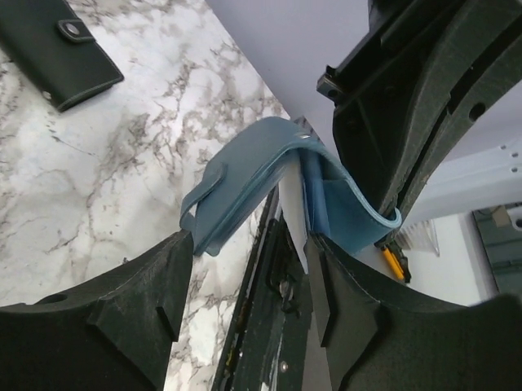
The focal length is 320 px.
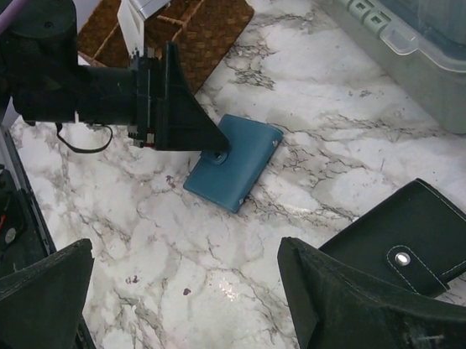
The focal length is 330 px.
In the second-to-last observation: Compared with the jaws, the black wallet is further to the left in the image.
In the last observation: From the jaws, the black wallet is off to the right as seen in the photo.
